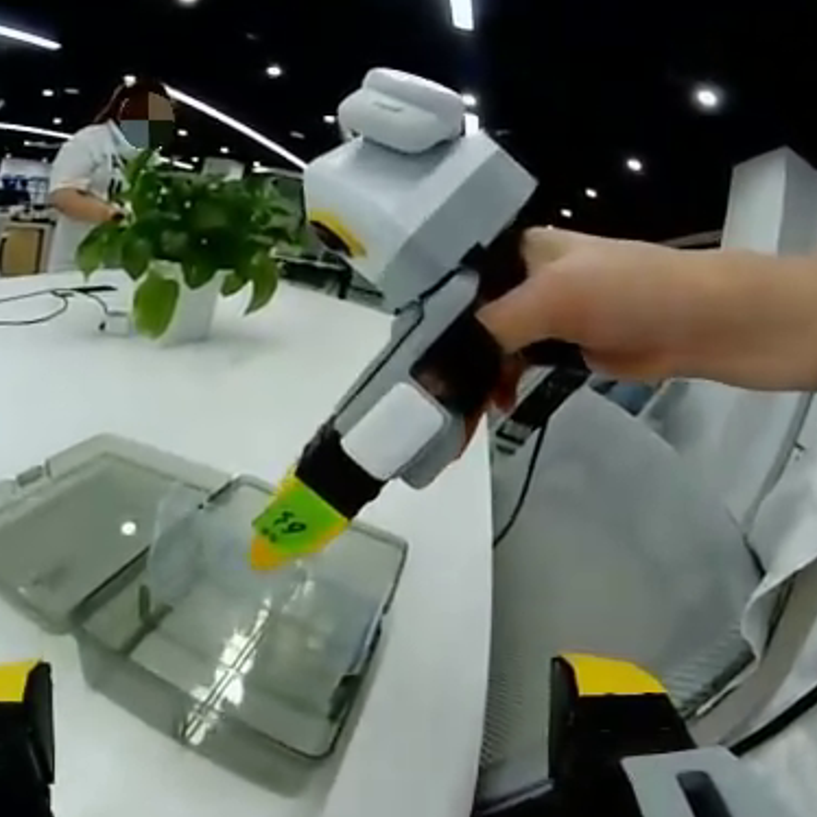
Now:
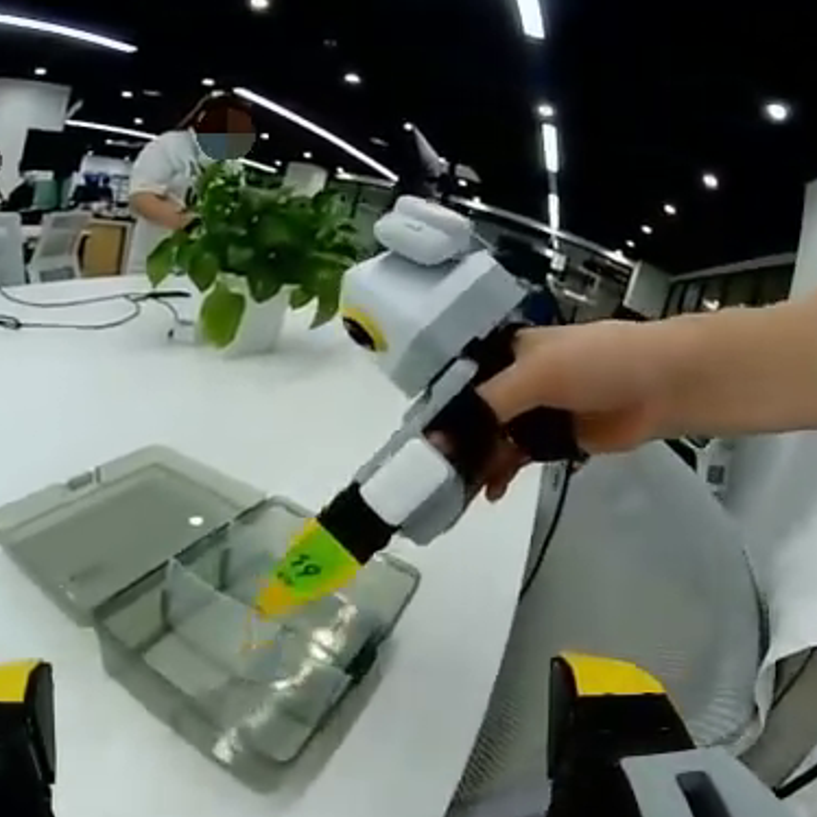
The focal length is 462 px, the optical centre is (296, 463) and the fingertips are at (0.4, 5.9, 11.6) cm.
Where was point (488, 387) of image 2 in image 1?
[492, 311]
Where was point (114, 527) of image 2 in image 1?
[71, 524]
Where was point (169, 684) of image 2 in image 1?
[161, 682]
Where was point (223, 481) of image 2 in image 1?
[183, 466]
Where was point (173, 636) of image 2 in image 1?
[156, 633]
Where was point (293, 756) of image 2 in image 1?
[322, 753]
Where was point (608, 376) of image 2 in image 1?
[628, 307]
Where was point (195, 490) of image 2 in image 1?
[153, 477]
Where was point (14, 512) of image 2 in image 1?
out of view
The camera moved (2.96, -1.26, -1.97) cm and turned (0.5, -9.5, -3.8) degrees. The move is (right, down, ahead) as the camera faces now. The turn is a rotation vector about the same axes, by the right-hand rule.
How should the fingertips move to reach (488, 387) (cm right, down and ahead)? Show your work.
Same point in image 1: (492, 311)
Lens distortion: significant, but it mostly cancels in the depth
Without the rotation = (492, 311) rotated by (-0.5, 9.5, 3.8) degrees = (600, 319)
Parallax in x = 600 - 488 = 112 px
Pixels from centre = 600 - 296 = 304 px
Depth = (focal length · move right - pixels from centre · move ahead) / parallax = (462 · 2.96 - 304 · (-1.97)) / 112 = (1367.52 - (-598.88)) / 112 = 1966.4 / 112 = 17.6 cm
Right of the camera ≈ 7.9 cm
Down from the camera ≈ -3.1 cm
Offset = (right, down, depth) - fingertips = (7.9, -3.1, 17.6) - (0.4, 5.9, 11.6) = (7.5, -9.0, 6.0) cm
If I closed now, would that point be between the fingertips? no
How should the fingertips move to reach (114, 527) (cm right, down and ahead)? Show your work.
Same point in image 1: (71, 524)
Lens distortion: too large to triangulate
Estimated depth ≈ 28.5 cm
Right of the camera ≈ -11.9 cm
Down from the camera ≈ 4.2 cm
Offset = (right, down, depth) - fingertips = (-11.9, 4.2, 28.5) - (0.4, 5.9, 11.6) = (-12.3, -1.7, 16.9) cm
If I closed now, would that point be between the fingertips? no
